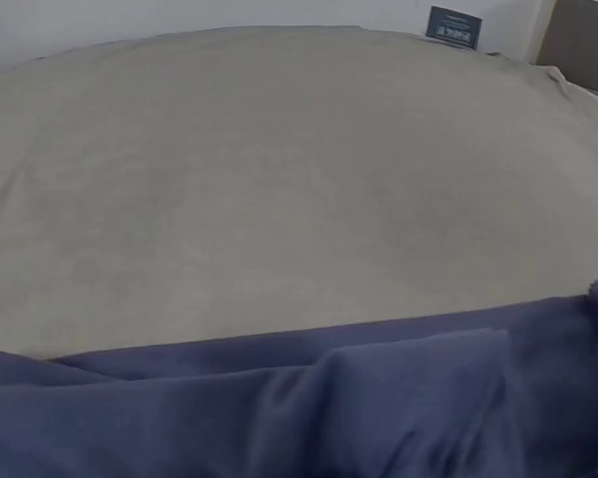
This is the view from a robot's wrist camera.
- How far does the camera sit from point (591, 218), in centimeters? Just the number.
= 26.6
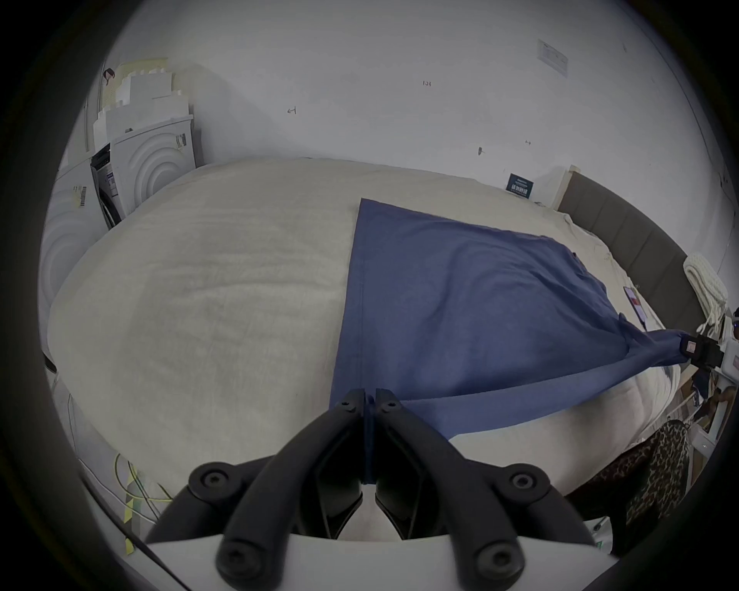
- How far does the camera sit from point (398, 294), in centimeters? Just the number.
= 26.6
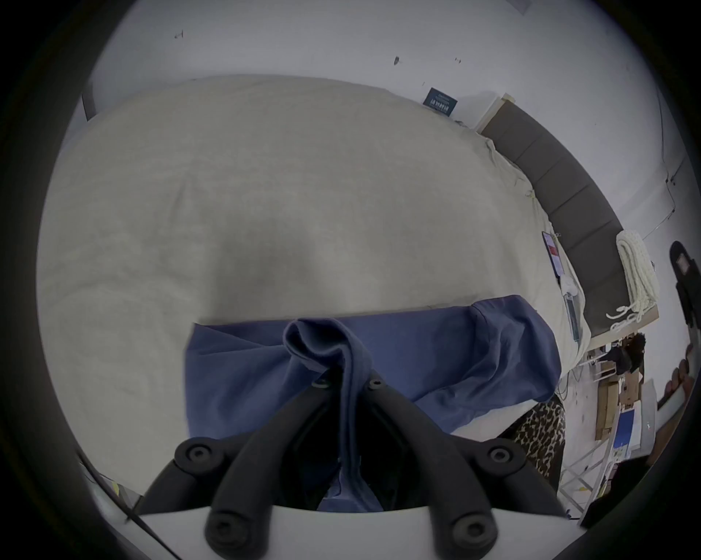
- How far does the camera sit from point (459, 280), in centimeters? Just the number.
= 27.4
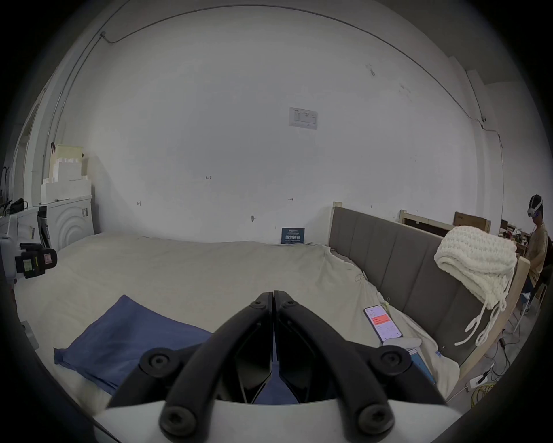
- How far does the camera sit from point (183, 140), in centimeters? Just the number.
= 100.8
